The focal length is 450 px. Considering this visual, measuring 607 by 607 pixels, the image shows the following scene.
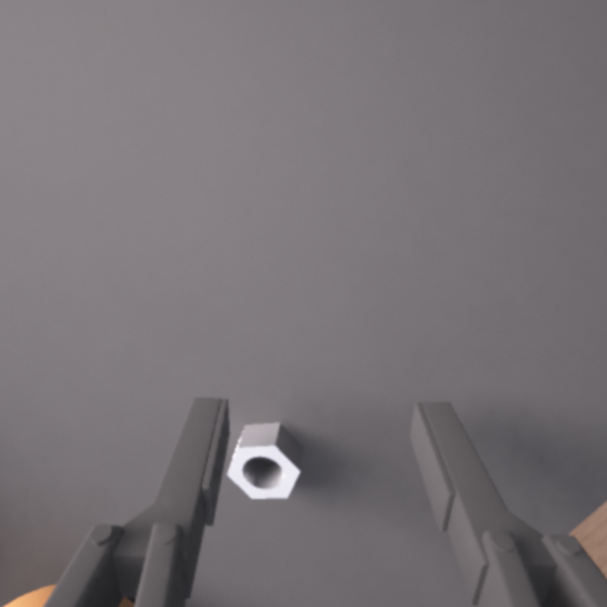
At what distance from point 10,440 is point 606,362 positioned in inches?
9.78

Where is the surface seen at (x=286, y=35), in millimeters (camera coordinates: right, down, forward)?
(-5, -79, 127)

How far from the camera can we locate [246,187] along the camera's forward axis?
14.7cm

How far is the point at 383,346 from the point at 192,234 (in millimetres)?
80

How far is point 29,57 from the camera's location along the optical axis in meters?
0.14

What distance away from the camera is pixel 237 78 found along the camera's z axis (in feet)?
0.44

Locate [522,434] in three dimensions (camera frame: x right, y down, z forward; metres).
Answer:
(0.082, 0.049, 0.175)

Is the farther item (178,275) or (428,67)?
(178,275)

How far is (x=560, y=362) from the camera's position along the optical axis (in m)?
0.16

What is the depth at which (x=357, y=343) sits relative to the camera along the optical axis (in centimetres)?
16.7

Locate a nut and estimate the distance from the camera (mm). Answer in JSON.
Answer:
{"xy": [263, 473], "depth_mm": 191}

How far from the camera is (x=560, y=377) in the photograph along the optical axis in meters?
0.16

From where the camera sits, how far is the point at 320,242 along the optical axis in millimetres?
152

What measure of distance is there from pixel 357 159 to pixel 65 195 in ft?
0.34

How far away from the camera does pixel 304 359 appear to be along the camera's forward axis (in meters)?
0.17

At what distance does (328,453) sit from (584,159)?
0.14 m
